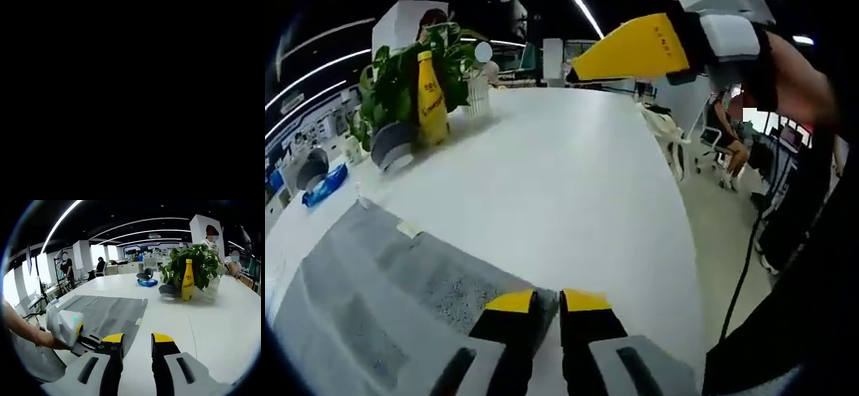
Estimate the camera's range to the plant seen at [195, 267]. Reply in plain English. Somewhere near 31.9 cm.
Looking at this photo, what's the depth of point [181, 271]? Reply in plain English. It's roughly 36.5 cm from the lens.
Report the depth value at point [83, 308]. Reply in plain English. I'd estimate 46.5 cm.
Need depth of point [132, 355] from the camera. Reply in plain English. About 19.7 cm from the camera.
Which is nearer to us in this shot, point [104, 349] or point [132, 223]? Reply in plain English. Point [104, 349] is nearer the lens.
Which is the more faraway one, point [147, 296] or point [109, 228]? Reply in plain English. Point [109, 228], by depth.
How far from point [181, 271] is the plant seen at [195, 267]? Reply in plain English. approx 7.8 cm
